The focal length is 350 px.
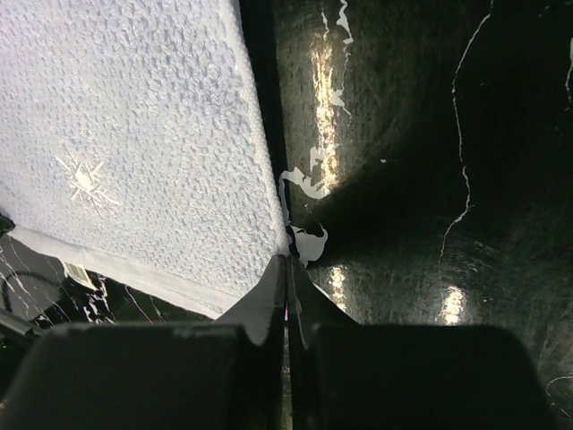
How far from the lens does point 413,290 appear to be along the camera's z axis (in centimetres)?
13.0

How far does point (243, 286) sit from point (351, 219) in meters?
0.07

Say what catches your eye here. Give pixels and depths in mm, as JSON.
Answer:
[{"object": "towel", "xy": [134, 134], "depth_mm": 148}]

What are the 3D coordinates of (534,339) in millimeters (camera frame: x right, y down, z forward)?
(83, 41, 117)

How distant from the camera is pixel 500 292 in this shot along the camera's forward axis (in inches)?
4.48

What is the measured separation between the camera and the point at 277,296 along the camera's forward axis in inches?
3.90

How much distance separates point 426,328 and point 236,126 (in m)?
0.10

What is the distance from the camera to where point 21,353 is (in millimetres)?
462

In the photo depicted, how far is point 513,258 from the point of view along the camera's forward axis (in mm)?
106

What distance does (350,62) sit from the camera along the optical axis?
0.323 ft

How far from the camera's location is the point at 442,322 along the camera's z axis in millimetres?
131

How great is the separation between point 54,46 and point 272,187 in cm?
10.8

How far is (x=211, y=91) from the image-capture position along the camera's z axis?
0.390 feet

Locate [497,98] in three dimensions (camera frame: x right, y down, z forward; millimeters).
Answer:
(52, -30, 87)

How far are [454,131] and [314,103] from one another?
0.04 meters

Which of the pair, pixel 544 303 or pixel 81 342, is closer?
pixel 81 342

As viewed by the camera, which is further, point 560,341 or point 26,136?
point 26,136

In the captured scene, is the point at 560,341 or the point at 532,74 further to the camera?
the point at 560,341
